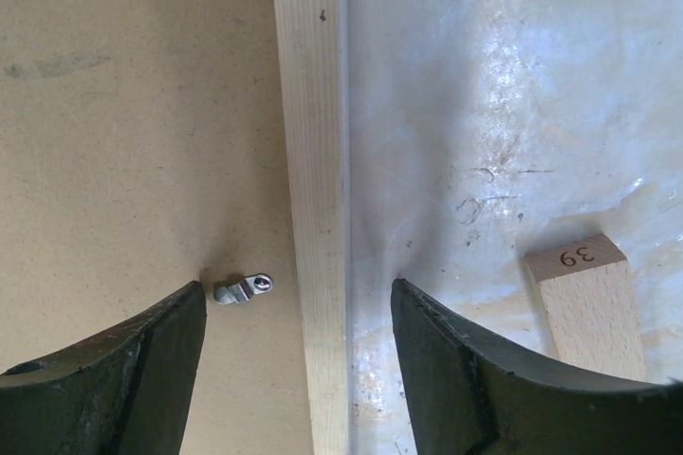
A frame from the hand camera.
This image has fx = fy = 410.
jaw tip to the small metal clip at x=254, y=284 distance:
0.02 m
